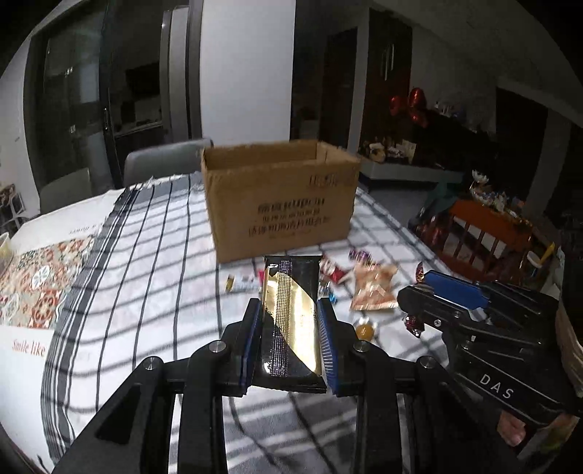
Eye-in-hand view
estimated depth of the grey chair @ column 164, row 160: 68 centimetres
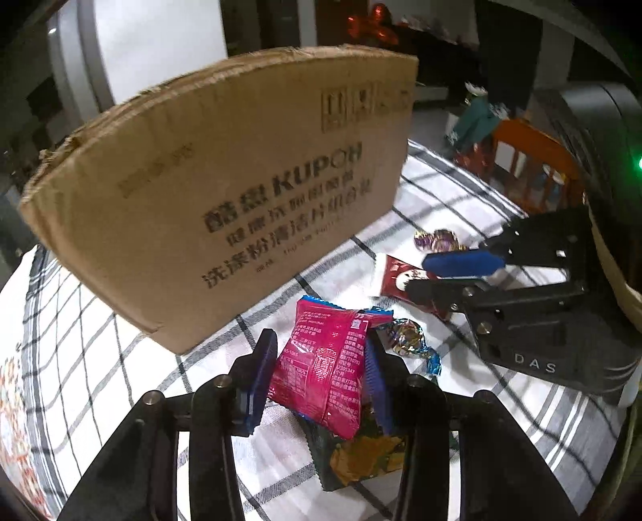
estimated depth of the surface at column 307, row 332: 11 centimetres
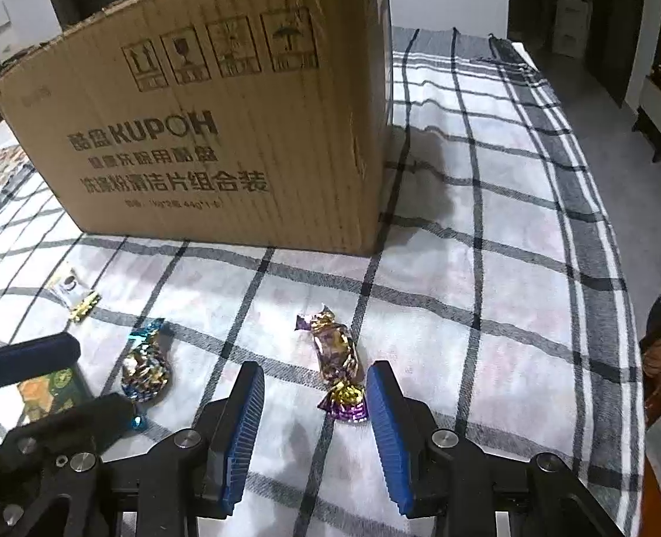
estimated depth of the purple candy @ column 336, row 356: 14 centimetres
